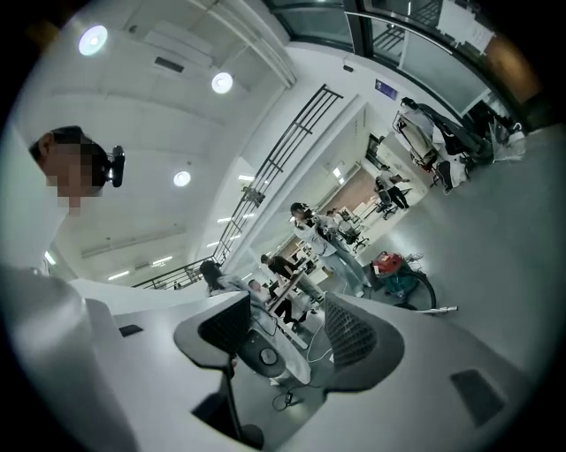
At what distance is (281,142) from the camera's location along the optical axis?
11.633ft

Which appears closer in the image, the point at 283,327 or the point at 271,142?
the point at 283,327

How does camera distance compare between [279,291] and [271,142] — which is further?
[271,142]

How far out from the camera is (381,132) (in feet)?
9.272

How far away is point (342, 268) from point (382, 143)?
3.270m

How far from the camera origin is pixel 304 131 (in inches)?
124.46

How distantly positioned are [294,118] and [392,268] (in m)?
4.199

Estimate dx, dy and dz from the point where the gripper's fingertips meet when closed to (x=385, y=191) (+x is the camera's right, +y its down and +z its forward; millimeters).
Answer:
(2846, -1166, 3191)

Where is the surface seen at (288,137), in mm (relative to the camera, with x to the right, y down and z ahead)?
(40, -2578, 3298)

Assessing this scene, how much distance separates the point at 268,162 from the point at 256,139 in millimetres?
982

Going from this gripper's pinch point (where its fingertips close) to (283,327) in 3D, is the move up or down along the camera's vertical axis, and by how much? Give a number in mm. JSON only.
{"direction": "down", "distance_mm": 1275}

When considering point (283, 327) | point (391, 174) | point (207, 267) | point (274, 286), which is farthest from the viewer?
point (391, 174)

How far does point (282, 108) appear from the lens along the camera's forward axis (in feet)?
10.675

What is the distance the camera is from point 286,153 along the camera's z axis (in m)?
3.555

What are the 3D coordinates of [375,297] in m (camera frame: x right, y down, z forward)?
(1.075, 0.830, 1.356)

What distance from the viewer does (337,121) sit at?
8.364 ft

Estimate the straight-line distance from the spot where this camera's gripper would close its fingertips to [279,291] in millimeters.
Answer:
2106

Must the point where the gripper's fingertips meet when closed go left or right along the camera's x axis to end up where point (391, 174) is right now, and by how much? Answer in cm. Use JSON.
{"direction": "right", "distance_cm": 299.0}

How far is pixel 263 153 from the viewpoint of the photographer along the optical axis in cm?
386.1

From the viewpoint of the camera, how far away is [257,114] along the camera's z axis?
361.7cm

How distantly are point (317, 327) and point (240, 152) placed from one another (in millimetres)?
5420

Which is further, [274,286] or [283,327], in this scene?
[274,286]

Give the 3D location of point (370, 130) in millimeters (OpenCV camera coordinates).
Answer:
(2566, -3049, 3138)

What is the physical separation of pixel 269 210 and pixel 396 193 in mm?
3806

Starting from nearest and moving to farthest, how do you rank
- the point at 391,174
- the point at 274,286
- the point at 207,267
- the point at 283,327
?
the point at 207,267 < the point at 283,327 < the point at 274,286 < the point at 391,174

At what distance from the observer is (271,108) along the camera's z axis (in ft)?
11.178

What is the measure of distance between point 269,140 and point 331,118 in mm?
1961
